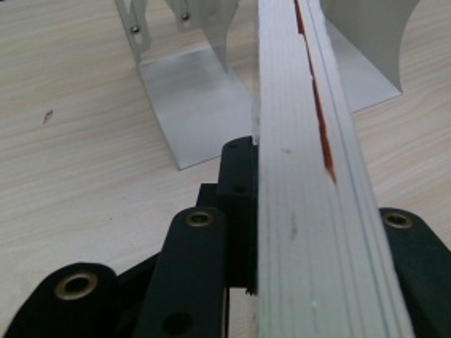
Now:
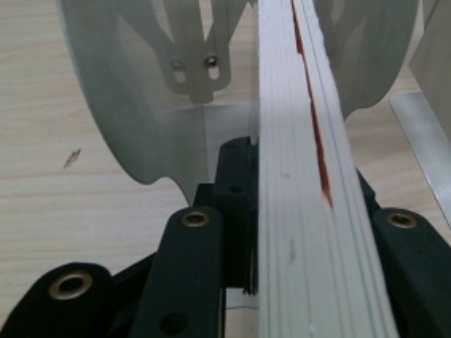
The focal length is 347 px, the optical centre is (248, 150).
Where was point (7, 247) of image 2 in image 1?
[22, 176]
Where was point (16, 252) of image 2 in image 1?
[30, 177]
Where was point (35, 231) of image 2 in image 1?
[40, 163]
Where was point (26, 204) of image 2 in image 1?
[25, 150]
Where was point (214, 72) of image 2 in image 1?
[139, 38]
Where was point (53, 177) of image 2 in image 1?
[39, 130]
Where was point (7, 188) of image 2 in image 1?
[5, 145]
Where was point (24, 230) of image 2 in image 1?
[30, 164]
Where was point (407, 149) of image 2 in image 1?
hidden
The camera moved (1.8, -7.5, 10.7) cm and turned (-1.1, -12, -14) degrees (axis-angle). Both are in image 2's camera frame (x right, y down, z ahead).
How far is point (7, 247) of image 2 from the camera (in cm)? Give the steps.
Match in image 1: (22, 176)
Lens distortion: small
Corrected for the turn = (22, 176) rotated by (1.1, 12, 14) degrees = (115, 126)
Disparity in y = 126 − 247 = -121 px
Pixels from centre = 126 − 150 = -24 px
Depth = (focal length × move down − pixels from centre × move ahead) ÷ disparity = (347 × (-7.5) − (-24) × 10.7) ÷ (-121) = (-2602.5 − (-256.8)) ÷ (-121) = -2345.7 ÷ (-121) = 19.4 cm
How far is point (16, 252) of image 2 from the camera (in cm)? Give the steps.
Match in image 1: (30, 177)
Lens distortion: small
Corrected for the turn = (30, 177) rotated by (1.1, 12, 14) degrees = (121, 128)
Disparity in y = 128 − 252 = -124 px
Pixels from centre = 128 − 150 = -22 px
Depth = (focal length × move down − pixels from centre × move ahead) ÷ disparity = (347 × (-7.5) − (-22) × 10.7) ÷ (-124) = (-2602.5 − (-235.4)) ÷ (-124) = -2367.1 ÷ (-124) = 19.1 cm
